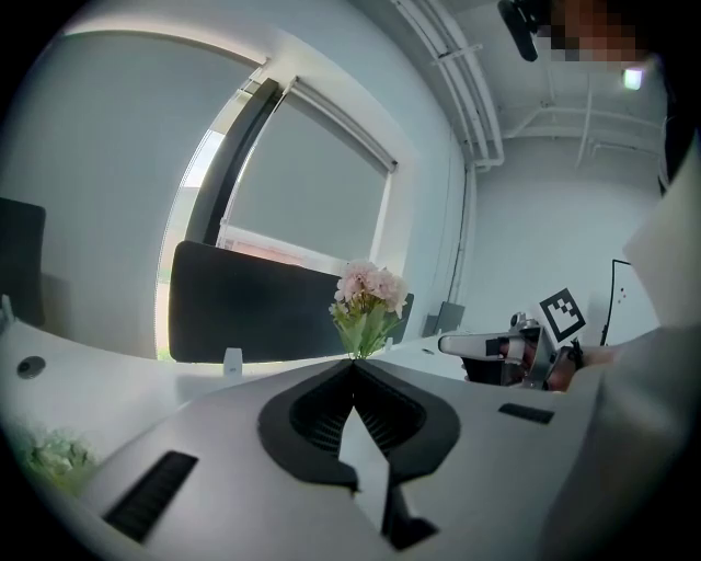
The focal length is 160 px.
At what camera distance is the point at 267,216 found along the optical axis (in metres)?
0.508

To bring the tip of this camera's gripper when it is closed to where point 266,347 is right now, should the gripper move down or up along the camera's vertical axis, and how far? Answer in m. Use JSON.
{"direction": "down", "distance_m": 0.096}

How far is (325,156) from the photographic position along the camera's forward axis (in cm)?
59.8

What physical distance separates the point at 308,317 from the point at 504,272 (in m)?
1.940

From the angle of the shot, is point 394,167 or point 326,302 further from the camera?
point 394,167

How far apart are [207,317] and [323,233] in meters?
0.517

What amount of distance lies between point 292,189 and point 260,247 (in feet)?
0.816

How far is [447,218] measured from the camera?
113.6cm

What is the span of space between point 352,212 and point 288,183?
31.7cm

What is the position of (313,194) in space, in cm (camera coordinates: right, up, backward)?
(-14.2, 34.1, -60.1)

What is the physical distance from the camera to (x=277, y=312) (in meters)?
0.335

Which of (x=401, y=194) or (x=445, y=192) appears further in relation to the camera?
(x=445, y=192)

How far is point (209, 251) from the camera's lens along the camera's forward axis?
9.17 inches

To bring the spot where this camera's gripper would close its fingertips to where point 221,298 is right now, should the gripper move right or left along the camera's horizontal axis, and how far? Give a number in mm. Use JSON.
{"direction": "left", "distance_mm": 243}

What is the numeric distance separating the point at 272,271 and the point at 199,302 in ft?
0.488

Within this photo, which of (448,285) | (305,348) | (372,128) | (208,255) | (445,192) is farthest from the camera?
(448,285)

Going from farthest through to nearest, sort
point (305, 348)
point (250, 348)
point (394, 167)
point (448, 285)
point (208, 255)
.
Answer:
point (448, 285) → point (394, 167) → point (305, 348) → point (250, 348) → point (208, 255)

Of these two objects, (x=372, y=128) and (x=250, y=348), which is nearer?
(x=250, y=348)

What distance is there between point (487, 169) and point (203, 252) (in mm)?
2597

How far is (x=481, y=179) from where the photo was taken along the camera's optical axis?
60.02 inches

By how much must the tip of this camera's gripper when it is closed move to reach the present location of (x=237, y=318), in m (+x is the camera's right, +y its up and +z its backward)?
(-0.228, -0.020, -0.173)

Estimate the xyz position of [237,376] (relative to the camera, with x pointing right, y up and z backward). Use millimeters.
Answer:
(-237, -201, -280)

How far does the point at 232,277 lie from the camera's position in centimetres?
26.6

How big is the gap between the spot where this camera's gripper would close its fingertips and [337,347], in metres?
0.389

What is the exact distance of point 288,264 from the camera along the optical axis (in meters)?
0.332

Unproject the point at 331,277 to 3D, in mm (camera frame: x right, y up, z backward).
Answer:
(-46, 8, -407)

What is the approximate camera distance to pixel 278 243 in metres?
0.559
